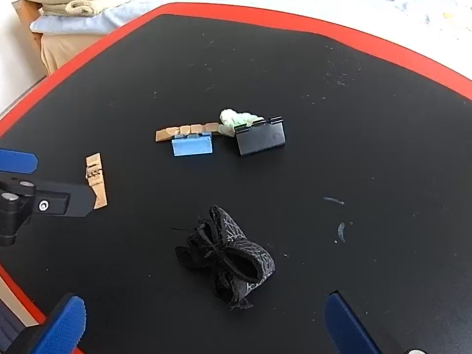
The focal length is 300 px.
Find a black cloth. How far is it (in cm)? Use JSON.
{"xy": [217, 245], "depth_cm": 15.9}
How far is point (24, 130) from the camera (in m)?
0.308
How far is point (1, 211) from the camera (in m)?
0.098
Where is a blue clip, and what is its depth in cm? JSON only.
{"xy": [193, 144], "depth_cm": 23.7}
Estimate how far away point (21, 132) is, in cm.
30.7
